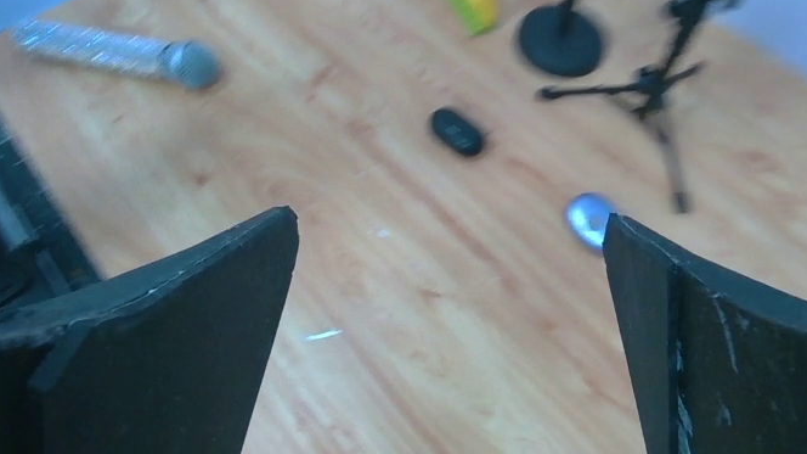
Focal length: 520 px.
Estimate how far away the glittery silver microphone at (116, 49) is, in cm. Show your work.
Physical size ≈ 23.8 cm
Edges: (14, 28), (219, 70)
Size in pixels = √((219 - 14)² + (70 - 28)²) = 209 px
Depth = focal length · physical size / size in pixels = 520 · 23.8 / 209 = 59.2 cm
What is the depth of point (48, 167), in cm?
53.1
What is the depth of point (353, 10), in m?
0.655
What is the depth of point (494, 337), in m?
0.455
